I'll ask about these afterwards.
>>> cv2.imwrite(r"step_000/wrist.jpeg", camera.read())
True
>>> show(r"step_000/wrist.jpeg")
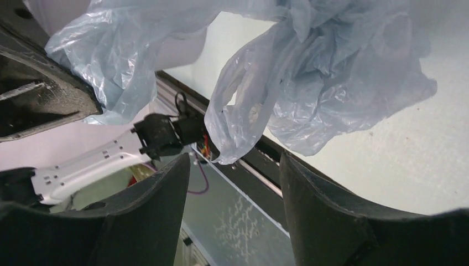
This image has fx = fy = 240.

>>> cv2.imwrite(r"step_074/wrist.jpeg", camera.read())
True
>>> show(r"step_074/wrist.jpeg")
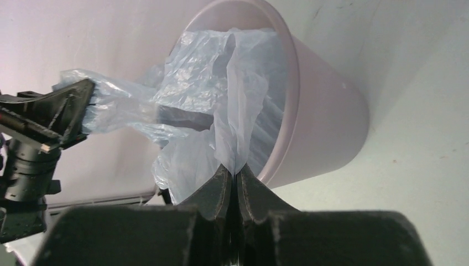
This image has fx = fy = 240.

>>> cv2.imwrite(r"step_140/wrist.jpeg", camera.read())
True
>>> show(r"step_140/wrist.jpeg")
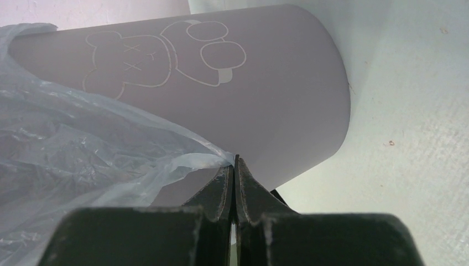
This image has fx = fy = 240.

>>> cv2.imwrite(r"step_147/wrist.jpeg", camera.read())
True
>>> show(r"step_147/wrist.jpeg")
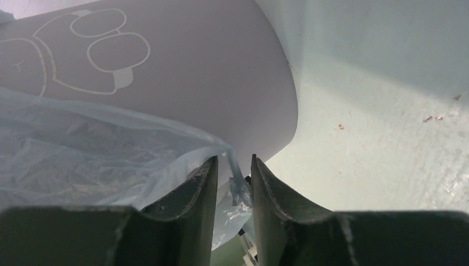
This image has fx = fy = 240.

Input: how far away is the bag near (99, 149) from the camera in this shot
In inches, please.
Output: 4.9 inches.
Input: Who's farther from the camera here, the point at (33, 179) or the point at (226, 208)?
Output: The point at (226, 208).
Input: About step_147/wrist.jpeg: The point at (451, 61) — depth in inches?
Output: 3.6 inches.
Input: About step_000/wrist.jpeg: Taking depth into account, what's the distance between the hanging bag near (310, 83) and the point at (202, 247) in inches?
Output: 29.0 inches.
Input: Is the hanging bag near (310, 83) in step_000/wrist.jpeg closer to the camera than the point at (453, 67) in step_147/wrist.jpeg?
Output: No.
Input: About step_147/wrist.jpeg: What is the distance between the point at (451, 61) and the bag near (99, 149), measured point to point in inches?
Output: 6.4 inches.
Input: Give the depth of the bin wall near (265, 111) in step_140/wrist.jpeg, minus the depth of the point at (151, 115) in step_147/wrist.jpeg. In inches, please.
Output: 1.7 inches.
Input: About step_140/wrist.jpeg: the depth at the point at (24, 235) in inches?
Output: 4.8 inches.
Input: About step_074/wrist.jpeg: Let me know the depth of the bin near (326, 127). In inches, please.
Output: 10.6 inches.
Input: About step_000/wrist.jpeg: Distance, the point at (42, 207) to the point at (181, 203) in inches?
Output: 16.9 inches.
